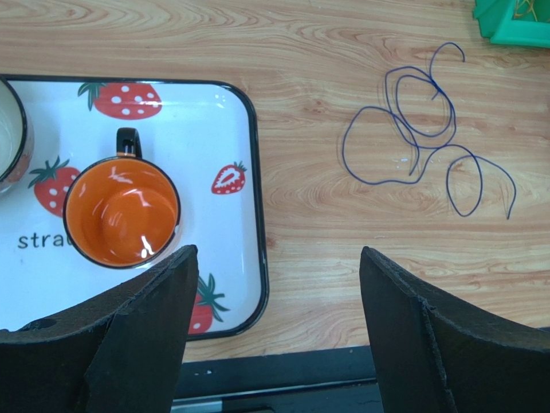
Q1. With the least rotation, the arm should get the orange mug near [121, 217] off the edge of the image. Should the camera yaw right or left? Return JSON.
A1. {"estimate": "right"}

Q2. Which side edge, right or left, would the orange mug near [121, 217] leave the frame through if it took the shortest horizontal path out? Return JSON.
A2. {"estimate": "left"}

